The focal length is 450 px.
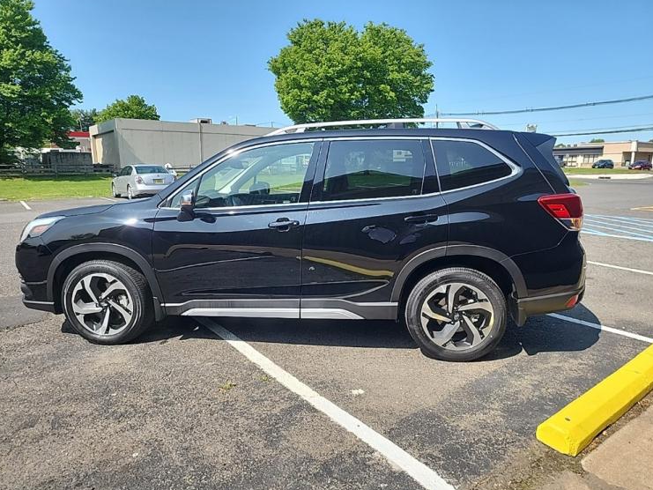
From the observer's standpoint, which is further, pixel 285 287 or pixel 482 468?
pixel 285 287

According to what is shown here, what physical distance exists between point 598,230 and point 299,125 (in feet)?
31.3

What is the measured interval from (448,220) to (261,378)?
6.23 feet

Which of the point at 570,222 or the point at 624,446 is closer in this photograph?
the point at 624,446

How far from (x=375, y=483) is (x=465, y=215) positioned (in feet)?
6.87

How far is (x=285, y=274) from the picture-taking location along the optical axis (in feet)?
12.3

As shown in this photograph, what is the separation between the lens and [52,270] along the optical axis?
396 cm

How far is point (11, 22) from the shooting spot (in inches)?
1278

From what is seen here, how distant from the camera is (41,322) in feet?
15.2

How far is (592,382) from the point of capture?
3.41 metres

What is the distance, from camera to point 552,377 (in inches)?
138

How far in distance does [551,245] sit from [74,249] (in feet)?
13.0

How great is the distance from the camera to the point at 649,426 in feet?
9.30

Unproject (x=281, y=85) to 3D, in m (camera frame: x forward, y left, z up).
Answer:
(40.45, 4.02, 14.21)

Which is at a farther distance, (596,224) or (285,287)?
(596,224)

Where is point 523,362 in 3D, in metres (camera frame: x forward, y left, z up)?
(3.78, -1.64, -0.98)

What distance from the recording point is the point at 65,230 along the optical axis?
3.94m

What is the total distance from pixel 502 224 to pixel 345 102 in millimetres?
35919

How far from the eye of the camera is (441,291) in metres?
3.69

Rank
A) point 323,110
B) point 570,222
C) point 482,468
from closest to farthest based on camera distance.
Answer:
point 482,468, point 570,222, point 323,110

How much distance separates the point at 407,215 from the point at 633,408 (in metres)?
2.02

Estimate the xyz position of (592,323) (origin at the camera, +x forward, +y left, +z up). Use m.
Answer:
(4.62, -2.71, -0.80)

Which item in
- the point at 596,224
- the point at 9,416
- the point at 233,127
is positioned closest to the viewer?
the point at 9,416
